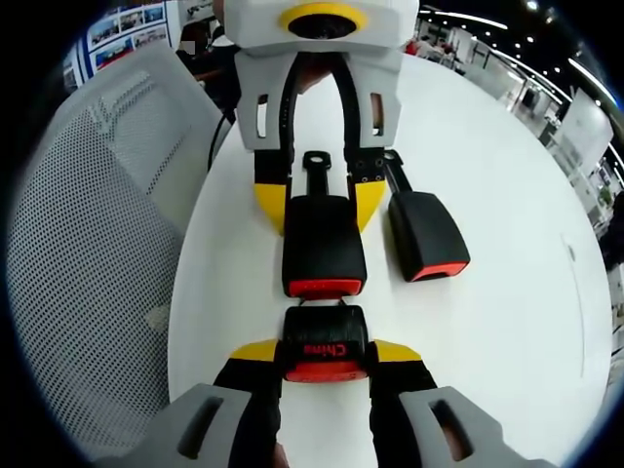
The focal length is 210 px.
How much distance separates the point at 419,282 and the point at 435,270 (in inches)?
0.98

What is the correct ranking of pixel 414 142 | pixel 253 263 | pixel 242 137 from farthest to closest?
pixel 414 142, pixel 253 263, pixel 242 137

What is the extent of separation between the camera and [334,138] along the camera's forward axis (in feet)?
0.776

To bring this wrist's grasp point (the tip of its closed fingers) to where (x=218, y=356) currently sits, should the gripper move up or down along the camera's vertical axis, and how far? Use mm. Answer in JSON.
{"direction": "down", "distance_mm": 22}

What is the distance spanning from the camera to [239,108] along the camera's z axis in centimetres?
10.2

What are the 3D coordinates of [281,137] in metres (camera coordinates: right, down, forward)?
(-0.023, -0.065, 0.118)

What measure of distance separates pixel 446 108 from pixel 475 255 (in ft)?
1.316

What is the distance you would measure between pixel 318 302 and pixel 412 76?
759mm

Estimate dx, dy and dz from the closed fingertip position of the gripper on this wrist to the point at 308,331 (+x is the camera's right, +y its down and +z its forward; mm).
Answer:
(-9, -10, -16)

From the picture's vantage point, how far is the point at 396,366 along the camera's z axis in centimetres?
7.5

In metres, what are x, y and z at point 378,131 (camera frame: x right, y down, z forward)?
(0.040, -0.072, 0.118)

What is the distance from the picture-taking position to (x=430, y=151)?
0.778ft

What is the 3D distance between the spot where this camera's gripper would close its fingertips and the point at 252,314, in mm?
54

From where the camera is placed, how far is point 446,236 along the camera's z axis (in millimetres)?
134

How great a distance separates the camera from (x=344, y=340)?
10.6 cm

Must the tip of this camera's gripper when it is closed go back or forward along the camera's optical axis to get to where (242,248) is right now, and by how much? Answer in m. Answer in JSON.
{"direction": "forward", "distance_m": 0.037}

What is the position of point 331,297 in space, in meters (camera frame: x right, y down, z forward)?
(0.009, 0.039, 0.138)

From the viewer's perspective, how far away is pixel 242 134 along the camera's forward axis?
0.369ft

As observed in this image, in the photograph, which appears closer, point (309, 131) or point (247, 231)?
point (247, 231)

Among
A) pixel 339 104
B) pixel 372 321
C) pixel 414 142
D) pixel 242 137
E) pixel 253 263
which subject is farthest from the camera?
pixel 339 104

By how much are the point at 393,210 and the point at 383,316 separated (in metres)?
0.085

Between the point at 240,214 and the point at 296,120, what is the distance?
0.174m

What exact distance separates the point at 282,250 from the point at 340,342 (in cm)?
8.6

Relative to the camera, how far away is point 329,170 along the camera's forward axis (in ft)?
0.668

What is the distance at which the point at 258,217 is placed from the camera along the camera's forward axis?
17.7 cm

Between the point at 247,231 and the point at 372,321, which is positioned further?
the point at 247,231

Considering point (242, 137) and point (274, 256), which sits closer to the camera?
point (242, 137)
